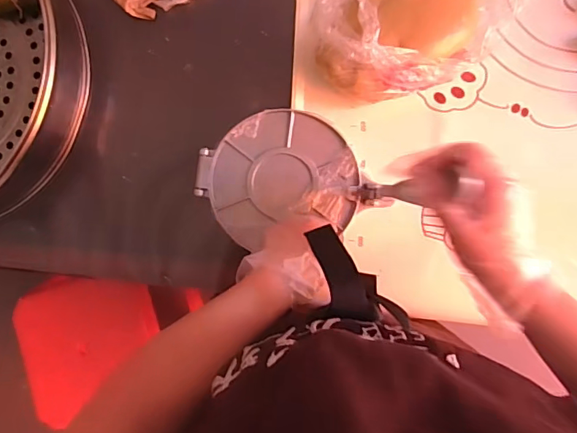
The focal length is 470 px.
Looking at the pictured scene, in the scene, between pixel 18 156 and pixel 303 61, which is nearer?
pixel 18 156

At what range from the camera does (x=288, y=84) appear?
0.651 metres

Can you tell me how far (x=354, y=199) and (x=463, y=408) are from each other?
368 mm

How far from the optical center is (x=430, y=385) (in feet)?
0.931

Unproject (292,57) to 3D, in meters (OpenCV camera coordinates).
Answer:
(0.004, -0.219, 0.632)

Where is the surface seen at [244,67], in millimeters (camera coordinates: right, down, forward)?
(-63, -214, 649)

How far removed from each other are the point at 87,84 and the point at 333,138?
0.363m

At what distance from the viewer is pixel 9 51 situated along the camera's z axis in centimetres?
62.3

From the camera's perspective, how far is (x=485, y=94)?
2.114ft

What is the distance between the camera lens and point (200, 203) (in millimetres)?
623

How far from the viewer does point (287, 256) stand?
53.2 cm

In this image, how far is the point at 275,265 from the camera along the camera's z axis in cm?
52.2

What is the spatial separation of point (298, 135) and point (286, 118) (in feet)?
0.091

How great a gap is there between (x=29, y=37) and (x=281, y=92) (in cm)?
38.7

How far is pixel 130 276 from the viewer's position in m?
0.632

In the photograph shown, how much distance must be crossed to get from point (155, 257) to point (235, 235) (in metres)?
0.117

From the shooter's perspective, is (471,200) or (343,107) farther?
(343,107)

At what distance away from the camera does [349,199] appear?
62.1 centimetres

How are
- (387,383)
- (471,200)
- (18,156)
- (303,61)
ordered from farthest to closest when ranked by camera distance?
(303,61) > (18,156) > (471,200) > (387,383)

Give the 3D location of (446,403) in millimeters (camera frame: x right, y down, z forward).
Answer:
(76, 93, 275)

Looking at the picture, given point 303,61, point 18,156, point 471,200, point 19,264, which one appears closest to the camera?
point 471,200

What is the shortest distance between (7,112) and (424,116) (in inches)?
23.52

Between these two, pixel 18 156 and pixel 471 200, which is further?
pixel 18 156
